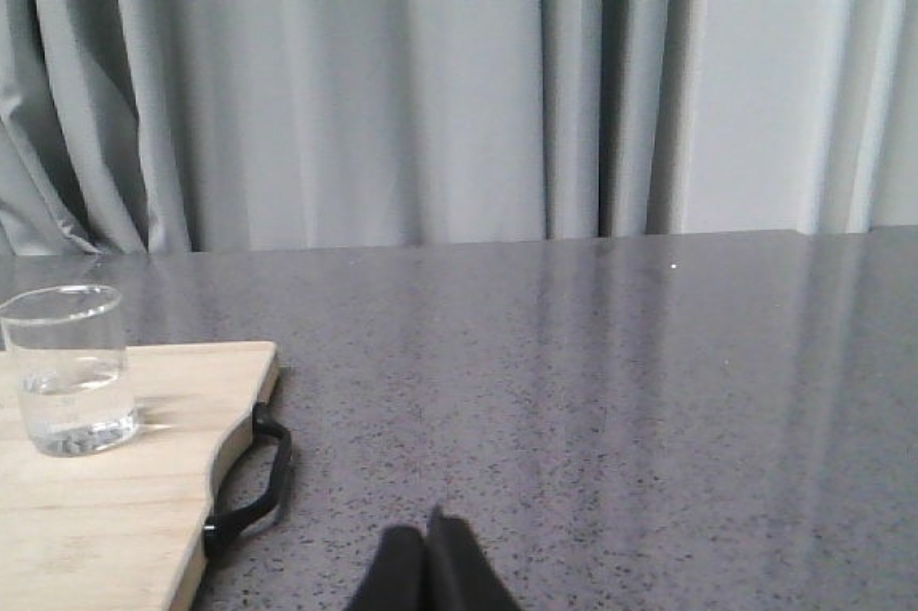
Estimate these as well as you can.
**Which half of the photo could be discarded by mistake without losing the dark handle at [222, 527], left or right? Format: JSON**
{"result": "right"}

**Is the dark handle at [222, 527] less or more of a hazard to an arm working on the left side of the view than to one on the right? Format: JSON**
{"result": "more"}

